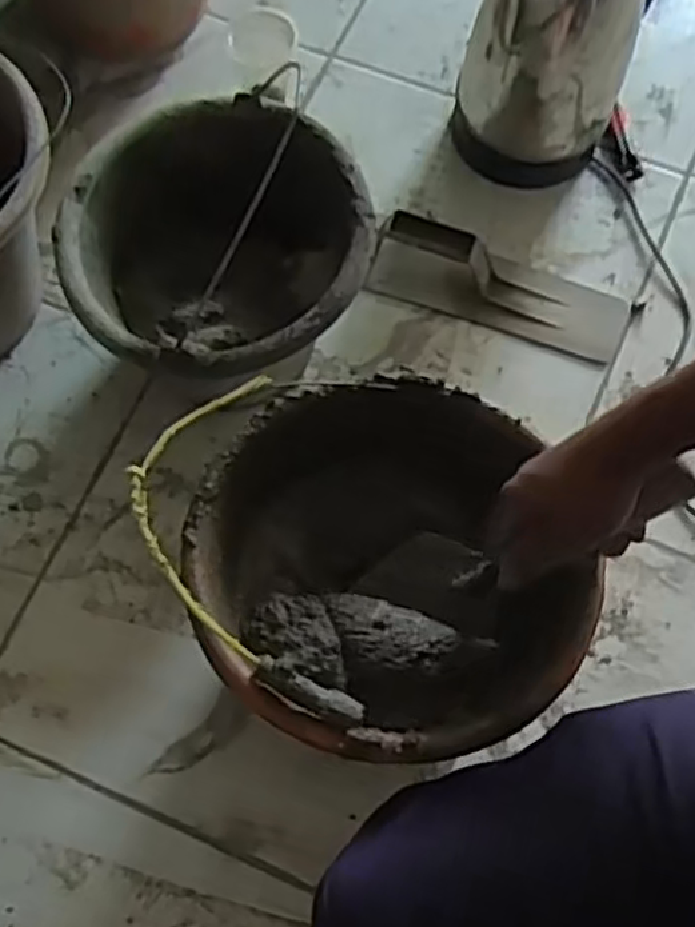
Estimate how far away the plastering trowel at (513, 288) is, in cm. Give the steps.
Endpoints: (377, 246), (626, 327)
Physical size: about 25.3 cm
Size in pixels = sqrt((626 - 377)^2 + (327 - 246)^2) = 262 px
Focal length: about 900 px
Distance from the camera = focal length * physical size / size in pixels = 900 * 25.3 / 262 = 86.9 cm
